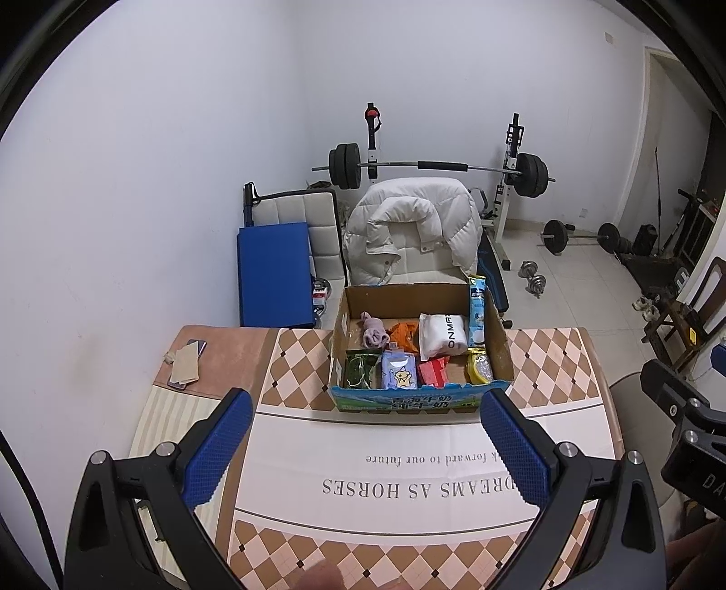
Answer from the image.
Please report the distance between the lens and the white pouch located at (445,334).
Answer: 21.9 inches
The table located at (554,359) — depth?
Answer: 21.9 inches
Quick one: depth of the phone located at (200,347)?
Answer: 25.7 inches
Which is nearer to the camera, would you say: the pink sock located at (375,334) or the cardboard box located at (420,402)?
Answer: the cardboard box
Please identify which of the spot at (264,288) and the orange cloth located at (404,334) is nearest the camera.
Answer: the orange cloth located at (404,334)
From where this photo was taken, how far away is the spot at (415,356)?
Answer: 22.9 inches
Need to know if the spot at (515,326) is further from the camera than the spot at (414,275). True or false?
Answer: true
